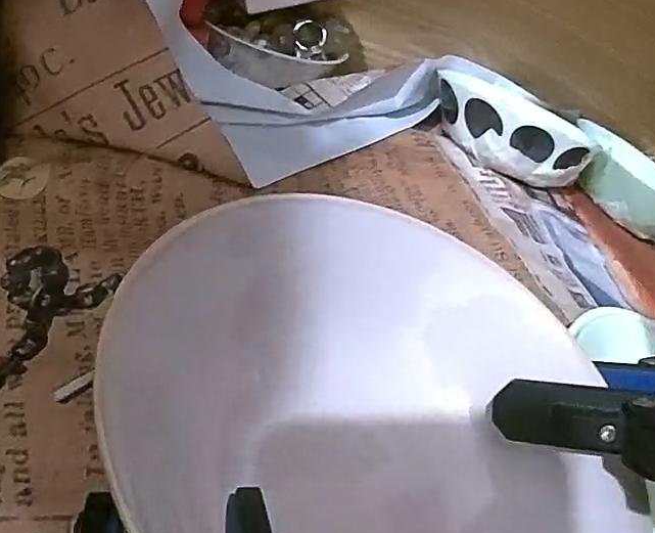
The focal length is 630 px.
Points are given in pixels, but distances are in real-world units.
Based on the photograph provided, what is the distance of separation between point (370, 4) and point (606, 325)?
30.8 centimetres

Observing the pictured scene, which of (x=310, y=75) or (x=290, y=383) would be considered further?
(x=310, y=75)

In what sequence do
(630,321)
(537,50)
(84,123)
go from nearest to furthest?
(84,123) → (630,321) → (537,50)

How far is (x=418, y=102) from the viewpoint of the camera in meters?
0.460

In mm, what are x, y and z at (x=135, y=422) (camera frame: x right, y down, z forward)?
(-39, 32, 122)

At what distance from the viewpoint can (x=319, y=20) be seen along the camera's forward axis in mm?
398

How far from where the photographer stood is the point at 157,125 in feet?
0.904

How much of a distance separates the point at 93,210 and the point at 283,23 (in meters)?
0.196

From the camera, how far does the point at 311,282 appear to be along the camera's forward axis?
0.625ft

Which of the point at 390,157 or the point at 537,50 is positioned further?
the point at 537,50

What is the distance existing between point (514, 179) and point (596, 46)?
199mm

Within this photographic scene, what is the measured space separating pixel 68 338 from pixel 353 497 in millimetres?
105

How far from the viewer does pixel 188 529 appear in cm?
12.4

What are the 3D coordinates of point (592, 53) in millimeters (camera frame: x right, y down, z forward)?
(260, -204, 541)

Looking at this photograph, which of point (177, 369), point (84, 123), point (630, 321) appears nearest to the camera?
point (177, 369)

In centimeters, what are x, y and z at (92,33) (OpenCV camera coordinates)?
(-9.9, -10.8, 25.5)

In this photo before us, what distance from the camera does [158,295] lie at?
145 mm

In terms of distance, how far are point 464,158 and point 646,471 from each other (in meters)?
0.329

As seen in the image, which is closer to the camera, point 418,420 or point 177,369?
point 177,369

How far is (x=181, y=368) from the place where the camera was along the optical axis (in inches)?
5.88

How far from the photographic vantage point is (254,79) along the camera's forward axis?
37.1cm

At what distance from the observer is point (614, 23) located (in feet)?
1.716

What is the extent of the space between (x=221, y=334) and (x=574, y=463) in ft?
0.384
